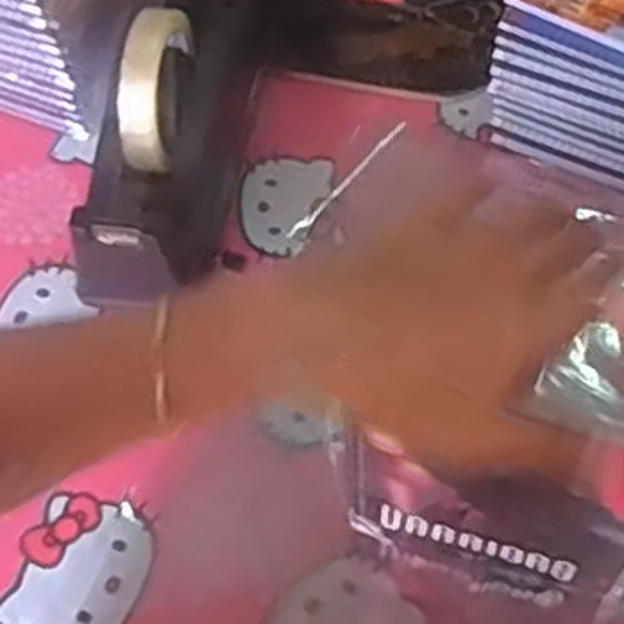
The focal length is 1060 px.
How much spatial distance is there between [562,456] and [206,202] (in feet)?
1.102

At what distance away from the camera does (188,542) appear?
2.095 feet

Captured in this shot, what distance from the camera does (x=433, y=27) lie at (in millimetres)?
796

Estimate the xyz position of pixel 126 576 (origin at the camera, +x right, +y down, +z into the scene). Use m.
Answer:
(-0.099, 0.142, 0.633)

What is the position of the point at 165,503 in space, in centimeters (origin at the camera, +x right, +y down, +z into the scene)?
(-8.1, 10.6, 64.4)

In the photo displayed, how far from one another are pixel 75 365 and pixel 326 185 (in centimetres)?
38.0

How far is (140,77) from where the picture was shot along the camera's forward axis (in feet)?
2.098

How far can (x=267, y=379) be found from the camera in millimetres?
398

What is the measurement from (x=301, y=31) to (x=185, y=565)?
390 millimetres

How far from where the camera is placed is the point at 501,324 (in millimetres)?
407

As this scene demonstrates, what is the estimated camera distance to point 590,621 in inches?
23.87

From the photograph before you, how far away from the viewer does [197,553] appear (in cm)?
63.8

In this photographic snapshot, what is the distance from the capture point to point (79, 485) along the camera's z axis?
0.655 metres

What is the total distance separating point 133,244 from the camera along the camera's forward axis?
0.633 meters

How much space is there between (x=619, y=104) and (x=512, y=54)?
0.078 metres

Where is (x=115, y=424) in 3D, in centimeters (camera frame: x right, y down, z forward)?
(-6.7, 3.7, 39.1)
